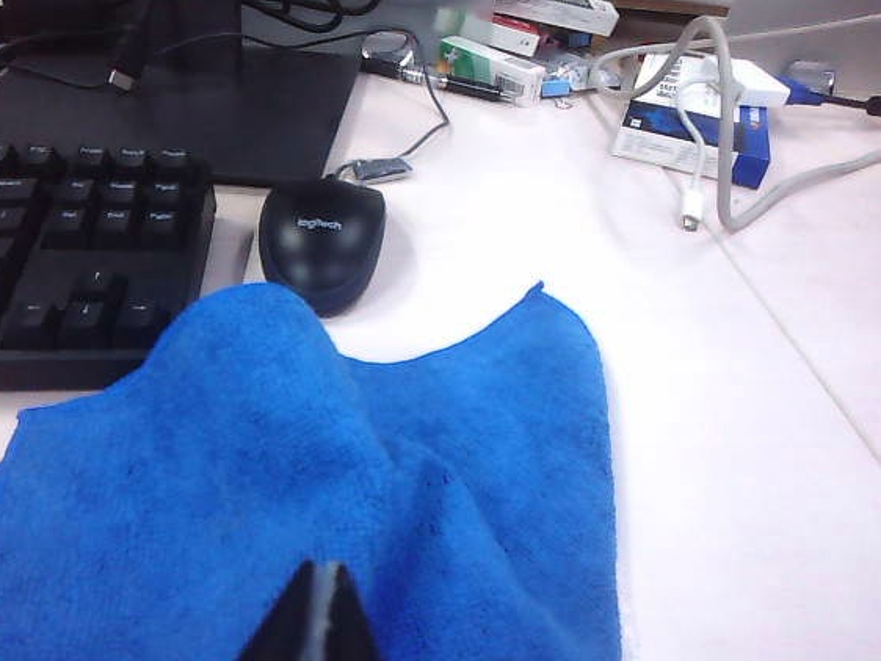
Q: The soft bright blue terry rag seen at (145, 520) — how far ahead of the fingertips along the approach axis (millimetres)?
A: 78
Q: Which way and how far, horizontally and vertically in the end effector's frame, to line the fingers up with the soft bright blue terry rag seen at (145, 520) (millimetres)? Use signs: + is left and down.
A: (61, 75)
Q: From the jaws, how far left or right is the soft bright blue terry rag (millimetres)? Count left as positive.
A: 61
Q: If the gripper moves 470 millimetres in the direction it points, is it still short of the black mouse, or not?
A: no
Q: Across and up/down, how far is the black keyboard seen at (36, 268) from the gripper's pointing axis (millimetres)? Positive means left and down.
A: (139, 56)
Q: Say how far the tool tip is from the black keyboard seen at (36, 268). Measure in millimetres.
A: 246
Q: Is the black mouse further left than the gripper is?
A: yes
